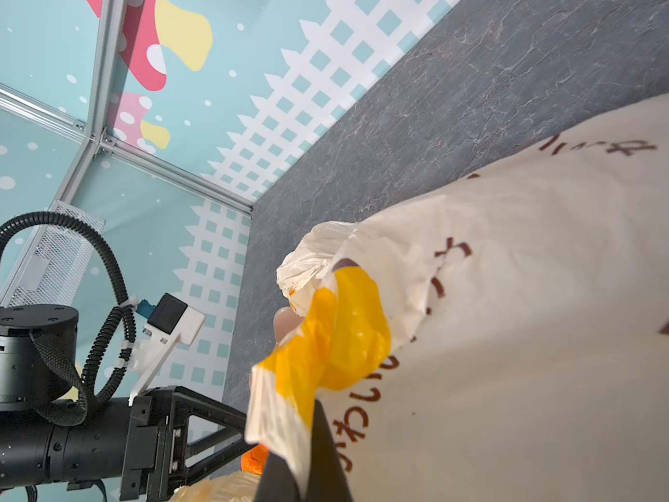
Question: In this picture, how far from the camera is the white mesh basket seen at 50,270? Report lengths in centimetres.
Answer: 58.9

